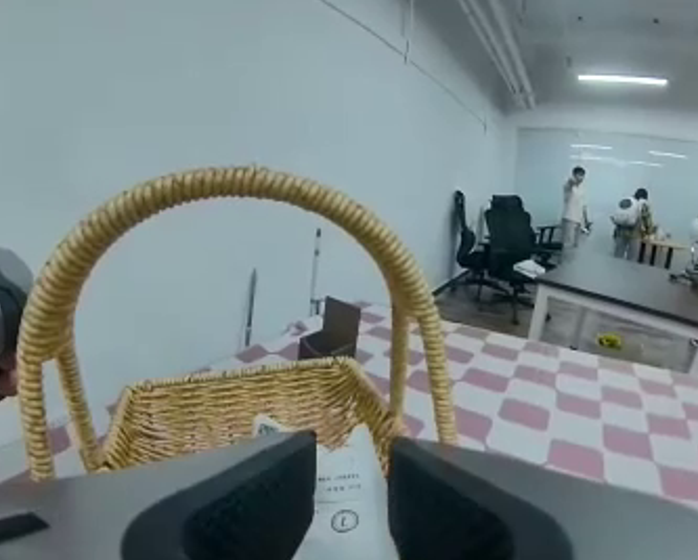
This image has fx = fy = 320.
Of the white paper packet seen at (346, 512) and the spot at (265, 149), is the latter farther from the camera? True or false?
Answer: True
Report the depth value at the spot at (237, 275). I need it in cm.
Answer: 131.1 cm
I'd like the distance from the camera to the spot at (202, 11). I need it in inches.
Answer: 35.7 in
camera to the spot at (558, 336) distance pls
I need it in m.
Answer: 2.193 m
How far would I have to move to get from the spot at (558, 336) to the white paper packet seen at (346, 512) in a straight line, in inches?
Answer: 105.2 in
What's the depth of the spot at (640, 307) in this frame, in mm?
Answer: 915 mm
